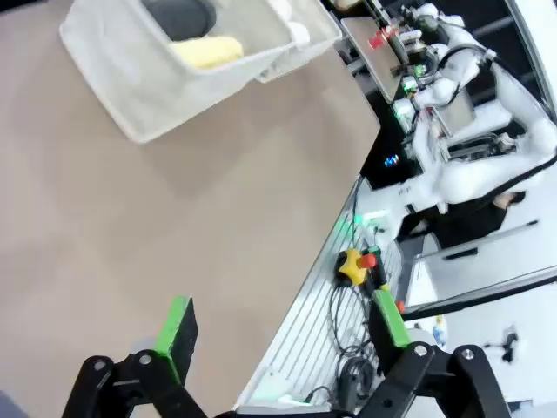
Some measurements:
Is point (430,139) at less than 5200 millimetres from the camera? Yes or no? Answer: yes
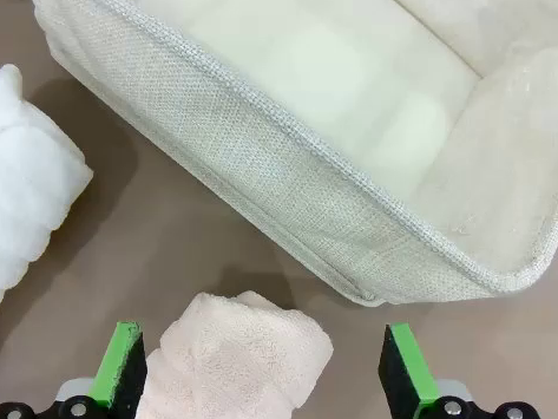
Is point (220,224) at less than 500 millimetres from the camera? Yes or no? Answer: yes
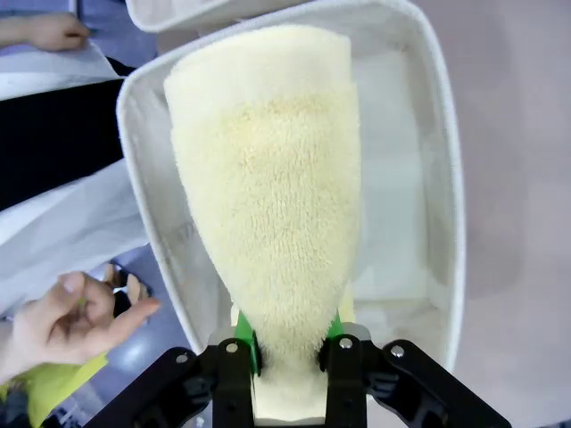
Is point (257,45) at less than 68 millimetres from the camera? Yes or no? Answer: no
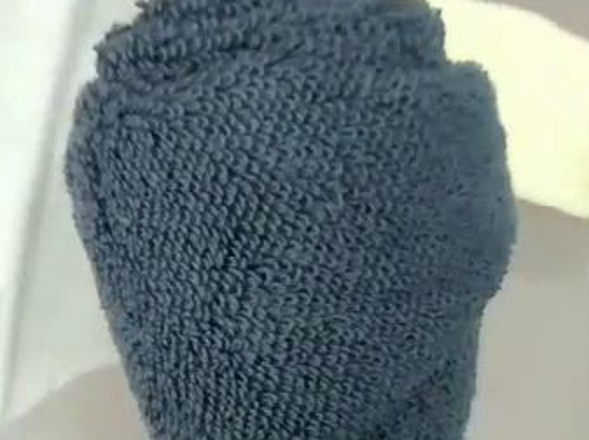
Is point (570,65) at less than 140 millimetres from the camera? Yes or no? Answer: no
